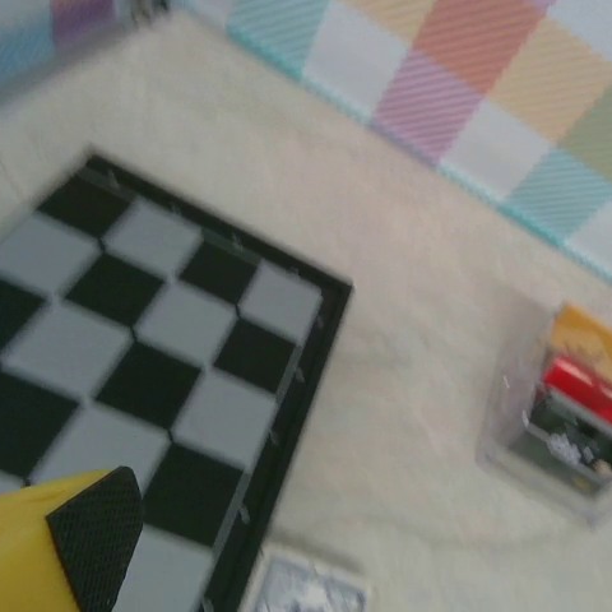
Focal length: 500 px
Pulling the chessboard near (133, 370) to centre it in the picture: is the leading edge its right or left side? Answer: right
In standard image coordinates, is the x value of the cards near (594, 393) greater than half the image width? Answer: yes
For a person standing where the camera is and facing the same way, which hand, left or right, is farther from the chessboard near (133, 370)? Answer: right
